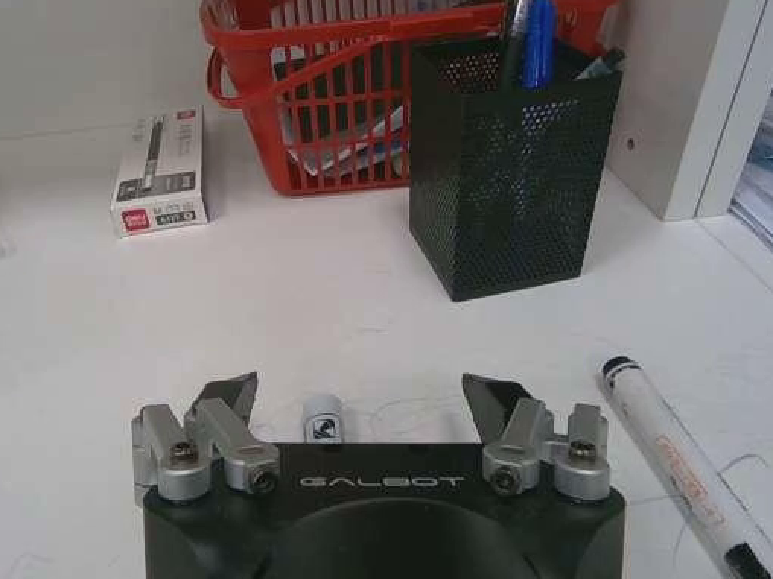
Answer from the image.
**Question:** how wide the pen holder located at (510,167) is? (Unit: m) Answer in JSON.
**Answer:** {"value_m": 0.096}

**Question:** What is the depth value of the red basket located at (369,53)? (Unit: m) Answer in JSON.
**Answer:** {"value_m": 0.324}

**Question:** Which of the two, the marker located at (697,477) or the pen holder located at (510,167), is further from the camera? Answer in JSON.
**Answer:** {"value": "pen holder"}

